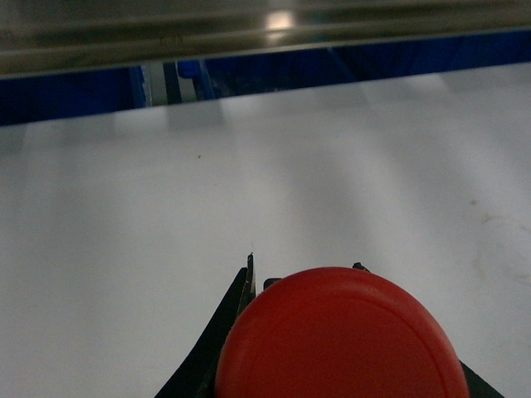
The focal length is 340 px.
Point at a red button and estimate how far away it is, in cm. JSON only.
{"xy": [340, 331], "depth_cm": 5.7}
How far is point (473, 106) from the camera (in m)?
0.376
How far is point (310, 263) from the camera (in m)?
0.264
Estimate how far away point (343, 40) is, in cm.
28.1
